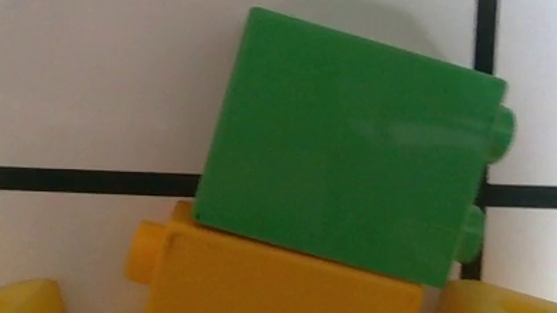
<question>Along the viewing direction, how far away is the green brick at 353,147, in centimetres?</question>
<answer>7.8</answer>
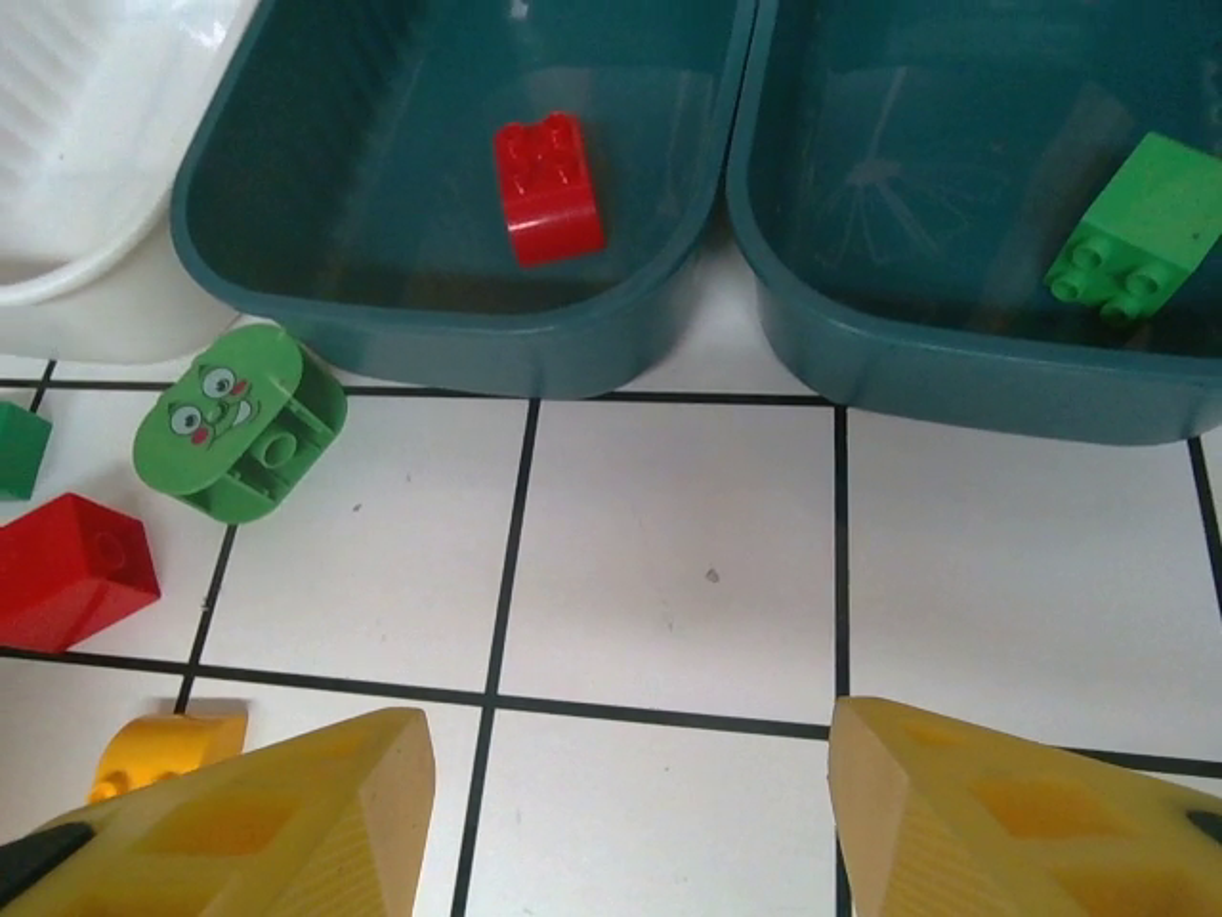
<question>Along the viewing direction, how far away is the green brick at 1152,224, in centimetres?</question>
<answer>20.8</answer>
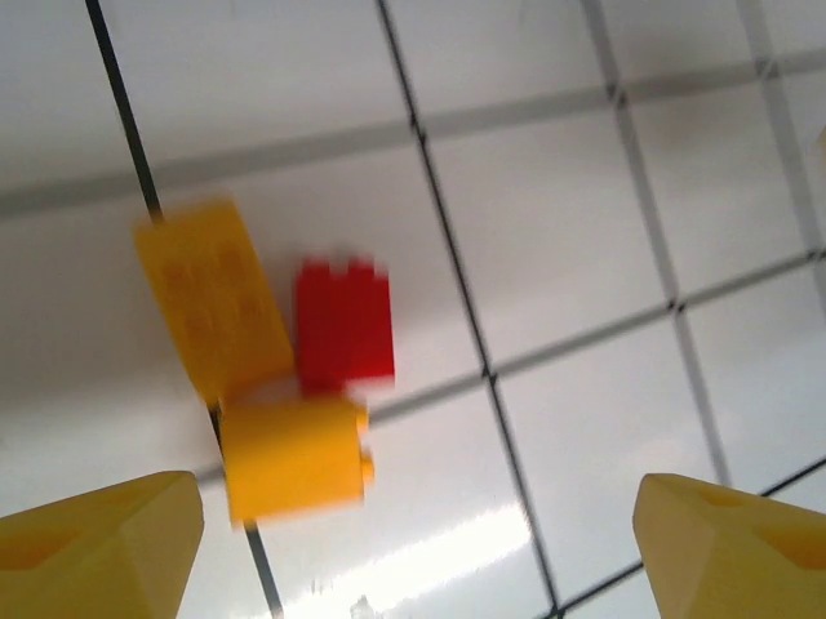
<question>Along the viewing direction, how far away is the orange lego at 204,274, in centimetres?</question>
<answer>15.5</answer>
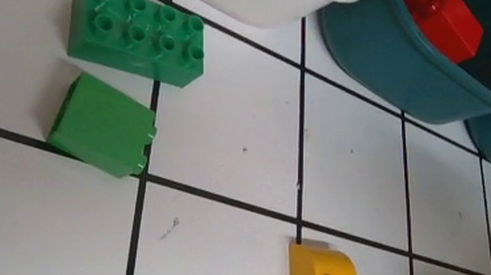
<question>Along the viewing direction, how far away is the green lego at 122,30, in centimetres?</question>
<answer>23.6</answer>
